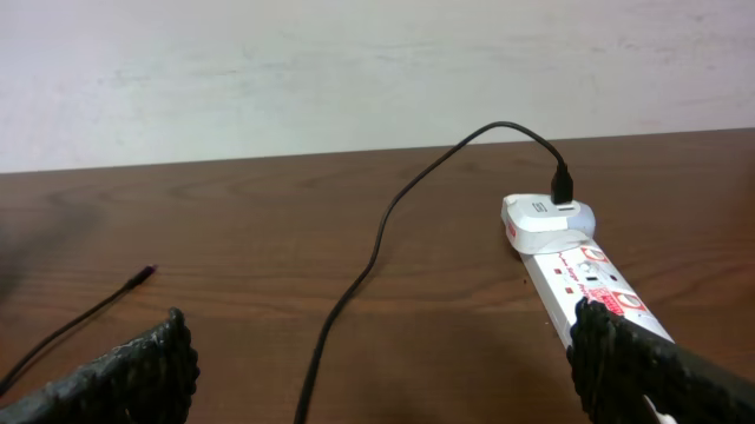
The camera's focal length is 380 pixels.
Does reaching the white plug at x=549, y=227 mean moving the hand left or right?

right

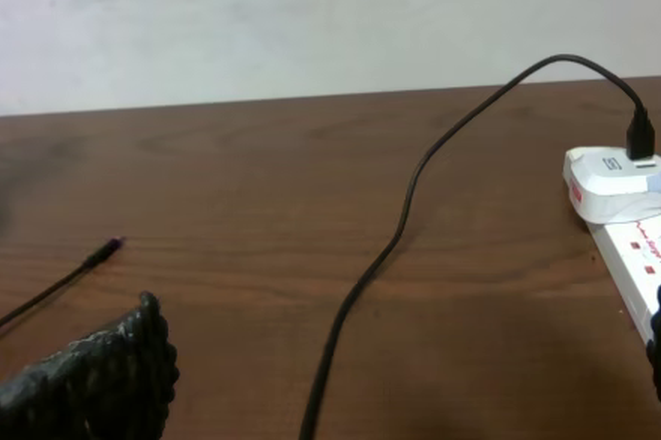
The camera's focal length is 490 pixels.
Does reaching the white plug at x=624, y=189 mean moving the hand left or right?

right

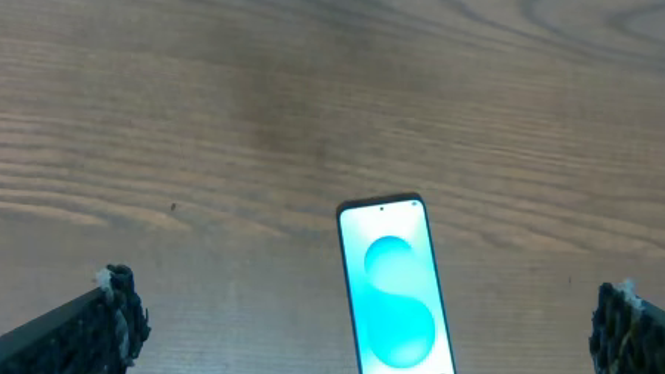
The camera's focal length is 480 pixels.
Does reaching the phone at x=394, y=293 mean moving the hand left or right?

right

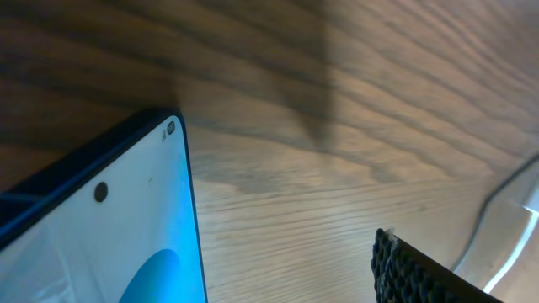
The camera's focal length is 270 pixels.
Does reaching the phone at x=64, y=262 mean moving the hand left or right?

left

